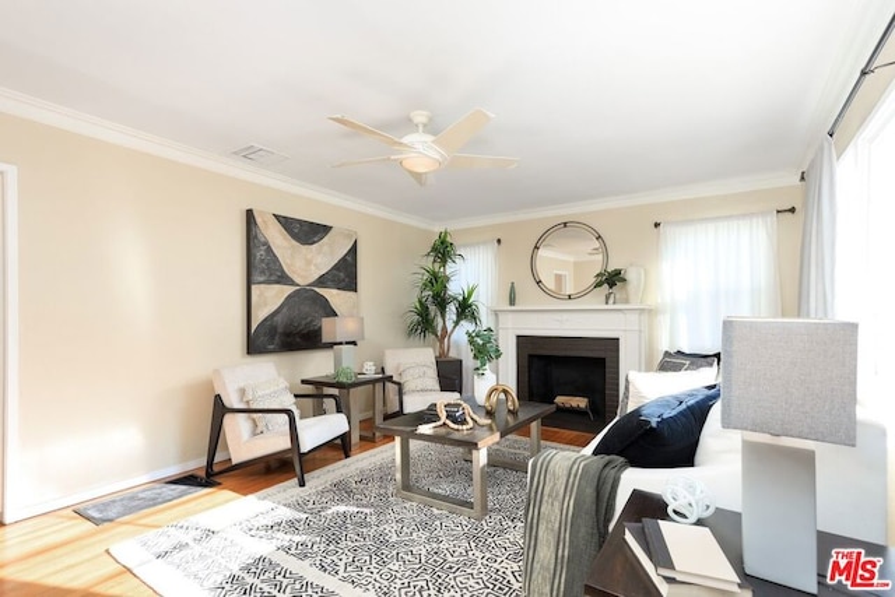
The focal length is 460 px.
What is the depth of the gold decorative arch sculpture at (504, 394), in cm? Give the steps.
Edges: (483, 404), (519, 404)
Actual size ≈ 26.5 cm
Size in the image = 519 − 483 = 36 px
Distance = focal length × actual size ÷ size in the image = 460 × 26.5 ÷ 36 = 338.6 cm
